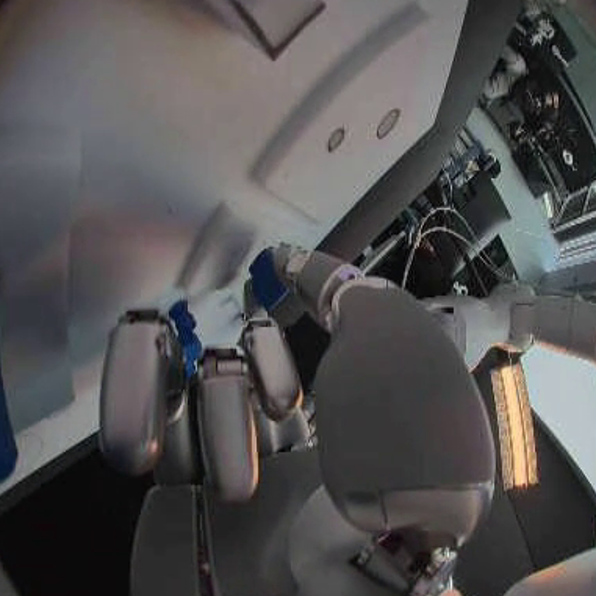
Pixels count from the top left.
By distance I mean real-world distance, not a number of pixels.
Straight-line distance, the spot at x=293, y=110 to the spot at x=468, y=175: 63in.
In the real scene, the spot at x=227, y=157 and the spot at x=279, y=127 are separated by 1in, point to point.
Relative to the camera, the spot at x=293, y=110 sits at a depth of 3in.
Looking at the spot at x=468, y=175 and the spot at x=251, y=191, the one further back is the spot at x=468, y=175.
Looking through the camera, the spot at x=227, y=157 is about 3in away.
